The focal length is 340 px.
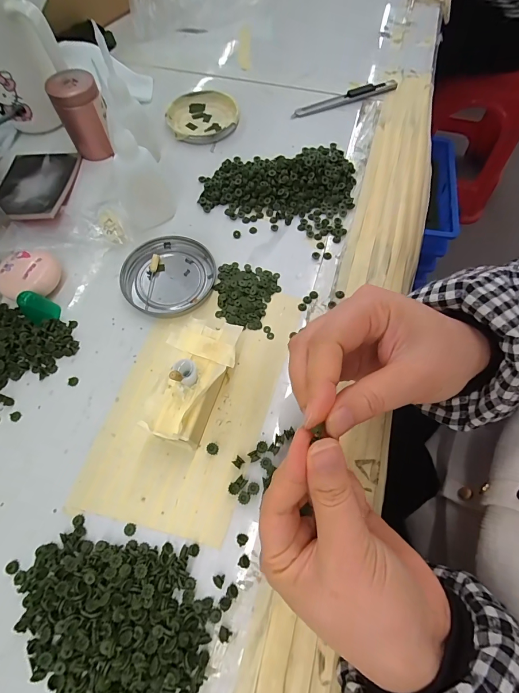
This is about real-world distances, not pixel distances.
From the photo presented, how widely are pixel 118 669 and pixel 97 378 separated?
0.175 metres

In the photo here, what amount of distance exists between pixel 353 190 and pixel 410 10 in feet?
1.233

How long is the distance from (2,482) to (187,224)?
252mm

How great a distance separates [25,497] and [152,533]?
9.1cm

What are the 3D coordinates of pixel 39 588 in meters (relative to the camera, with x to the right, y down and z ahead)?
(-0.131, 0.143, 0.205)

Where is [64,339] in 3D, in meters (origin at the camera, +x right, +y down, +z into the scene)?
(-0.155, -0.006, 0.274)

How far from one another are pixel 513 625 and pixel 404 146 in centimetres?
40.0

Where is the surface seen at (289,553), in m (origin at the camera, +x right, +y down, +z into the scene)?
(0.015, 0.104, 0.173)

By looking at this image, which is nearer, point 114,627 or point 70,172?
point 114,627

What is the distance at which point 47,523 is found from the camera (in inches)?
8.79

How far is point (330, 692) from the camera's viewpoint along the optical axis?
18.6 cm

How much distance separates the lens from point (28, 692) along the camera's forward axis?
0.189 m

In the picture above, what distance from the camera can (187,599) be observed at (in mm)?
203

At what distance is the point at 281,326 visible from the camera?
0.925ft

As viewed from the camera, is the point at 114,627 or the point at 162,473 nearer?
the point at 114,627

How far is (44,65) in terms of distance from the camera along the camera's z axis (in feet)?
1.076

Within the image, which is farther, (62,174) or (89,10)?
(89,10)

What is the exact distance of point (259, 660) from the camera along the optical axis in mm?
195

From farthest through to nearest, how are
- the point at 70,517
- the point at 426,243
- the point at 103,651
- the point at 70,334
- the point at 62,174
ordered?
the point at 426,243, the point at 62,174, the point at 70,334, the point at 70,517, the point at 103,651

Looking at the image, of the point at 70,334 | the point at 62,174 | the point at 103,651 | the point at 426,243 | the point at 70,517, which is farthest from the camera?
the point at 426,243

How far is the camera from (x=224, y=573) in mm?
211

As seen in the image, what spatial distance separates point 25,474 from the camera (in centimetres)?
23.9

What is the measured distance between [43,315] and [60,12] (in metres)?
0.410
